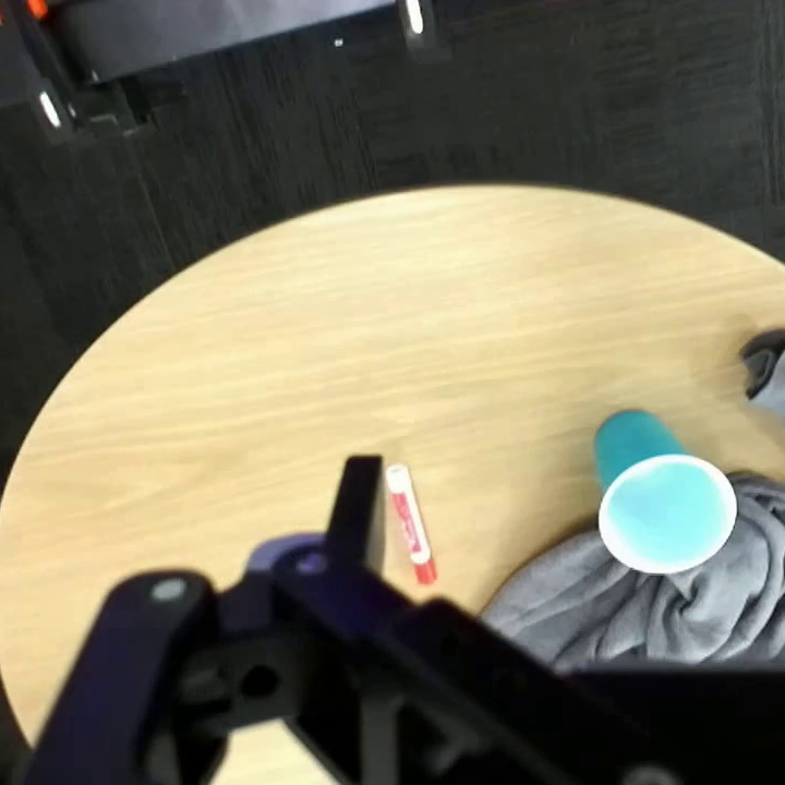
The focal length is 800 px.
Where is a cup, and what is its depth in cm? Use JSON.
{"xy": [671, 497], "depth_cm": 61.0}
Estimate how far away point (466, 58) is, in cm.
120.8
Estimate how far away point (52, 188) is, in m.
1.27
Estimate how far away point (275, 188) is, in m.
1.28
